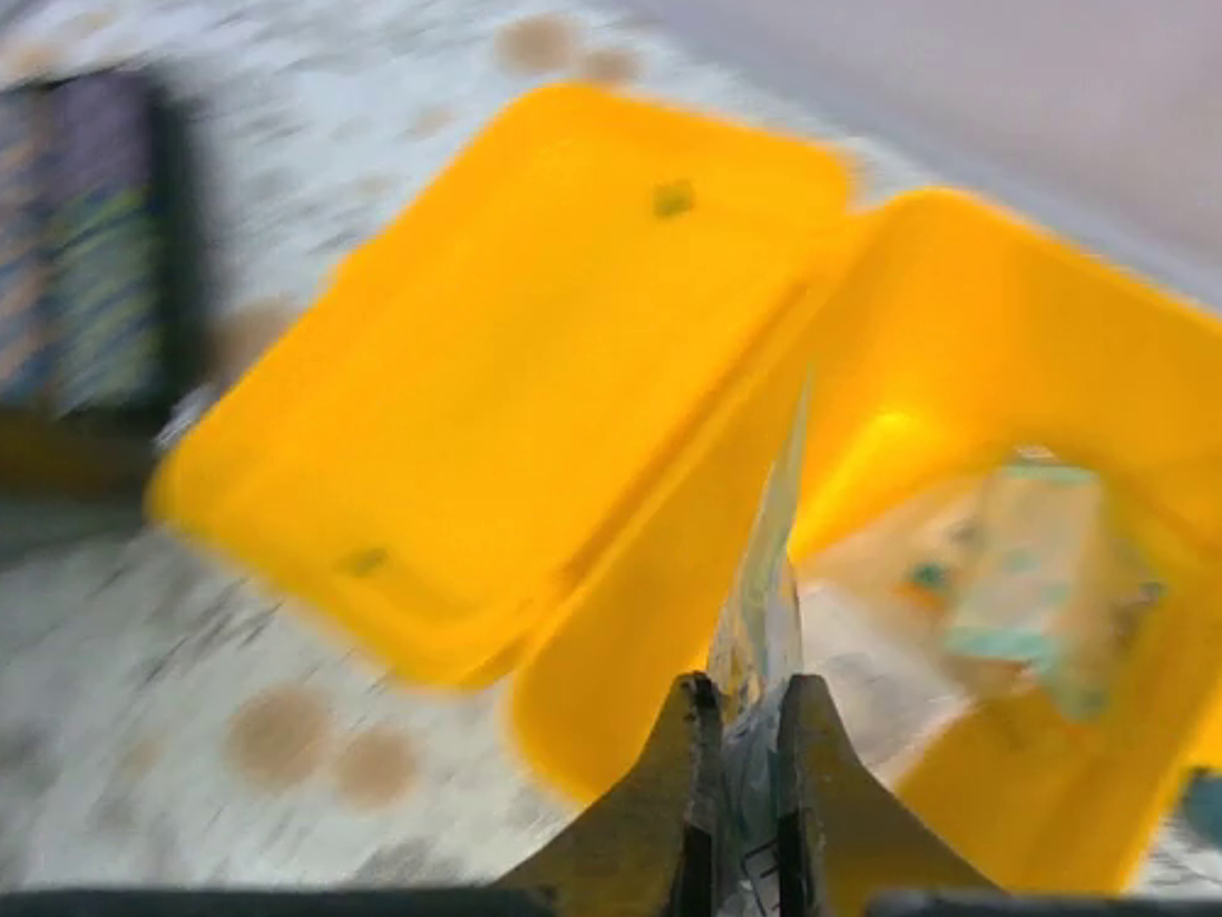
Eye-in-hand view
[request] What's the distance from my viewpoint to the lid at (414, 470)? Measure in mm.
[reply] It's roughly 351 mm from the lens.
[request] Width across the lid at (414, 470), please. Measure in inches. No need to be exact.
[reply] It's about 8 in across.
